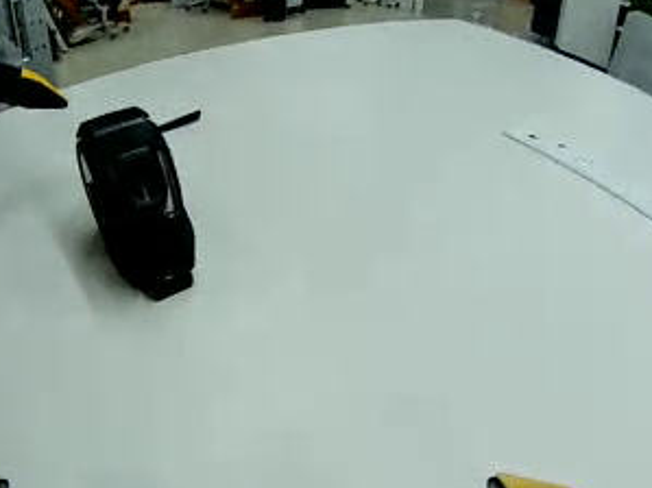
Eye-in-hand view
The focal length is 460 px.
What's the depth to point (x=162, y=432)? About 18 cm
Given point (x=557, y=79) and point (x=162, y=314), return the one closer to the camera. Point (x=162, y=314)
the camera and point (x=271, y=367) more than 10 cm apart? Yes
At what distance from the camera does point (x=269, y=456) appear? About 17 cm
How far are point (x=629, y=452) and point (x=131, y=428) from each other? About 24 cm
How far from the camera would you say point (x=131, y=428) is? About 18 cm
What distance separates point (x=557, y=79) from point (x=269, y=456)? About 76 cm
